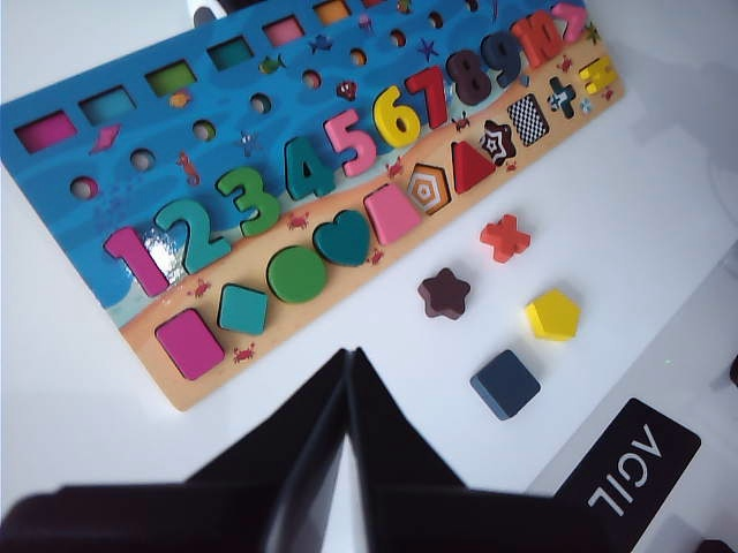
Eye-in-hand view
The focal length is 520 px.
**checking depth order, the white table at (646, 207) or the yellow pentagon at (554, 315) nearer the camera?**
yellow pentagon

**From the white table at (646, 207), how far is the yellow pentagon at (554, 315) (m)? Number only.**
0.138

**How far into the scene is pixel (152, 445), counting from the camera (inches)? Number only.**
11.2

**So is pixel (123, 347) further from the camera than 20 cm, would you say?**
yes

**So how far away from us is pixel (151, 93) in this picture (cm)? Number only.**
28.9

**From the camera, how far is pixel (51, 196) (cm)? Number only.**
26.5

